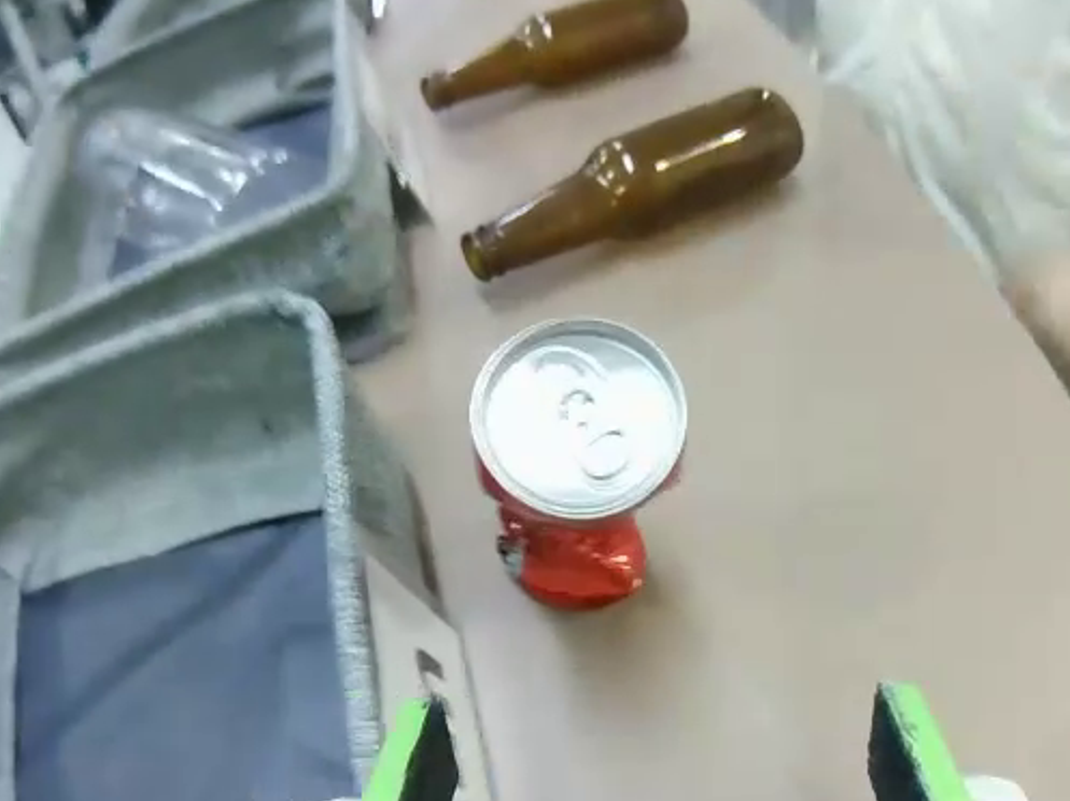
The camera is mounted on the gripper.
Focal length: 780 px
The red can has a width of 4.7 cm.
